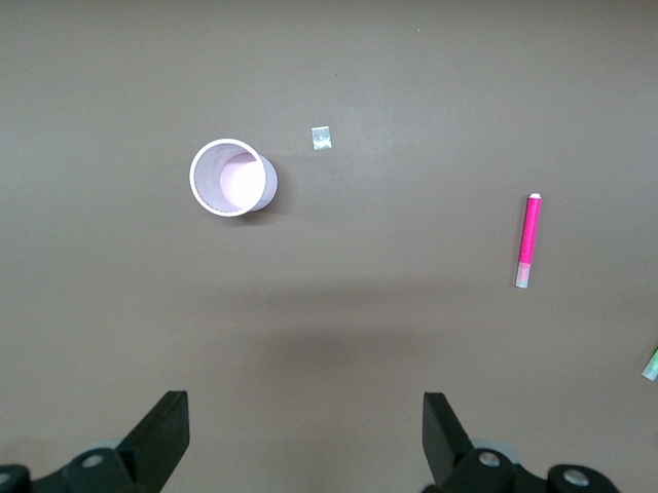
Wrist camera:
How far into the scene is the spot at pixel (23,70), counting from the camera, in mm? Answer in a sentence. Looking through the camera, the spot at pixel (23,70) is about 540 mm away.
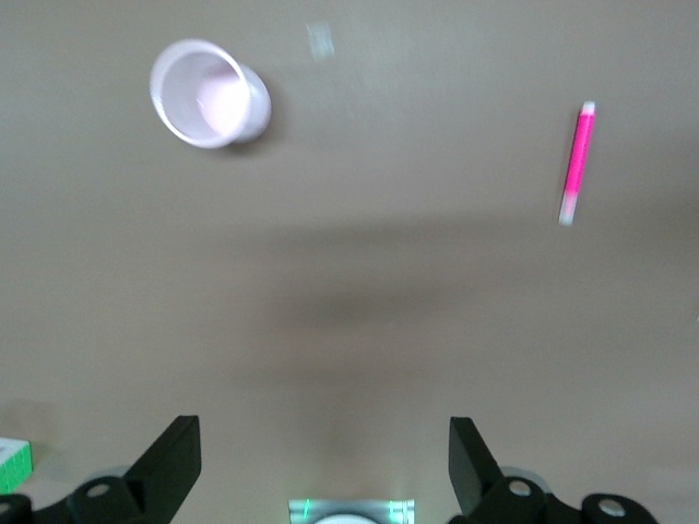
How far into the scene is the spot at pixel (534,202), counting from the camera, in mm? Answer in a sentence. Looking through the camera, the spot at pixel (534,202) is about 496 mm away.
